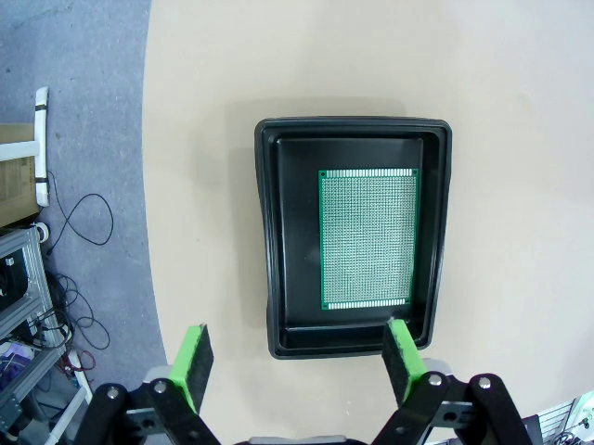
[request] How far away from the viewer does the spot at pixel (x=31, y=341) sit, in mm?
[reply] 1080 mm.
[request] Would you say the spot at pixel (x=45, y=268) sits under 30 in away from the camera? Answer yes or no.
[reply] No.
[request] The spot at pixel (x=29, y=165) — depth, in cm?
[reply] 101.0 cm.
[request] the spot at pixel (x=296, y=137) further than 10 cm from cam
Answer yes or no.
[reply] Yes.
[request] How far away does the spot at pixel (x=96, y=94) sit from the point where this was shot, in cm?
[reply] 101.0 cm.
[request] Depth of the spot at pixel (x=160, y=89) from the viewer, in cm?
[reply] 23.0 cm.
